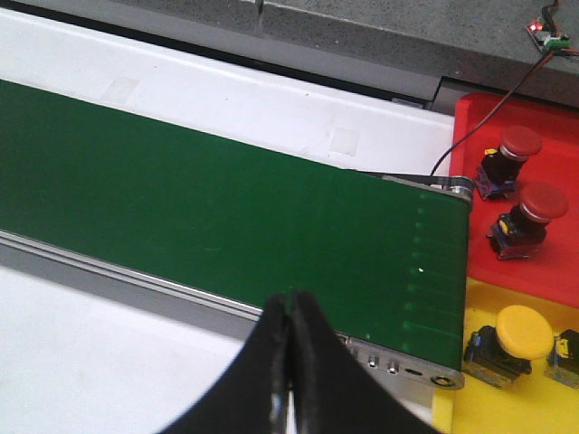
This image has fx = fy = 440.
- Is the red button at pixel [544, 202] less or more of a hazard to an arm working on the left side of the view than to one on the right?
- less
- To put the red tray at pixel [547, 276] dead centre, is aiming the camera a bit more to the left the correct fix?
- no
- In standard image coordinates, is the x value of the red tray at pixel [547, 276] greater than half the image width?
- yes
